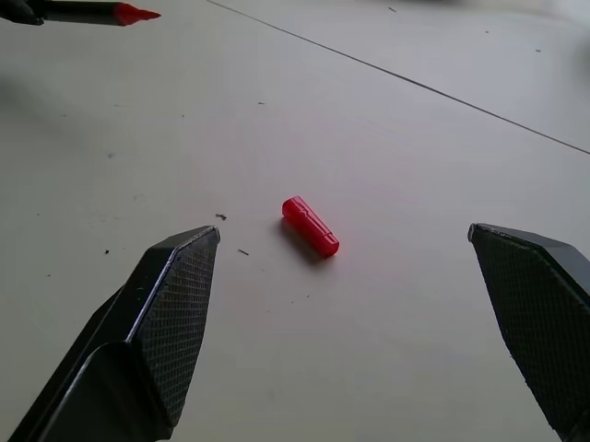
The longest side of the cap located at x=310, y=226 is approximately 0.035m.
Seen from the camera, the cap located at x=310, y=226 lies at a depth of 0.168m.
The width of the cap located at x=310, y=226 is 0.012m.
